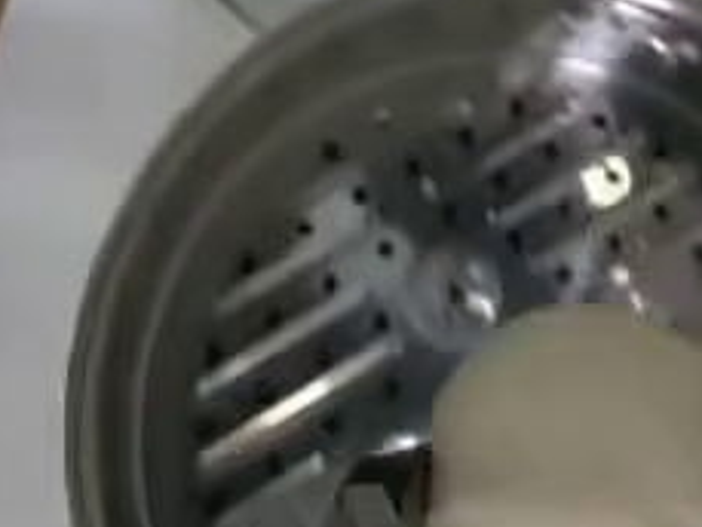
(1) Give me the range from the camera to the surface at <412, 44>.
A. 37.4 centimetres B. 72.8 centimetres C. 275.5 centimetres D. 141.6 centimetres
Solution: A
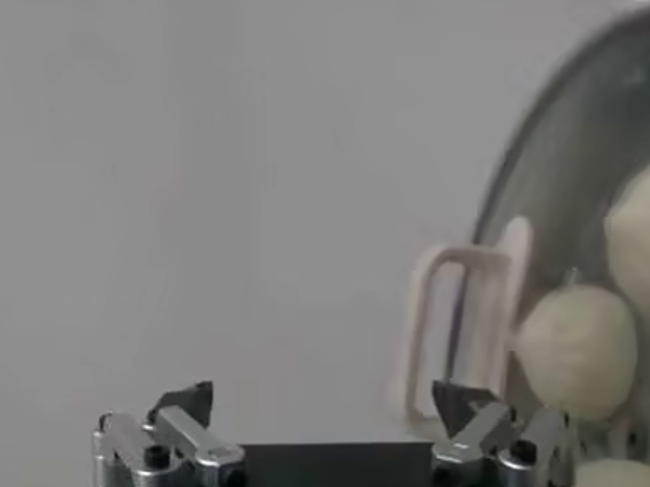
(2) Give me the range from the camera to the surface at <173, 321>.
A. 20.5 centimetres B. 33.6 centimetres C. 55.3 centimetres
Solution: C
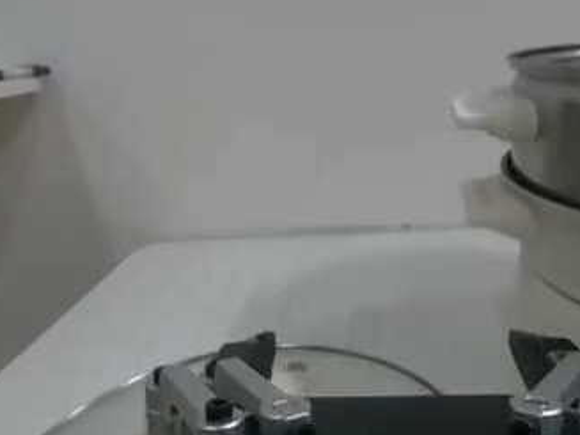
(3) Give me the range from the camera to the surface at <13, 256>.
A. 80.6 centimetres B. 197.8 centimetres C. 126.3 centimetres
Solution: A
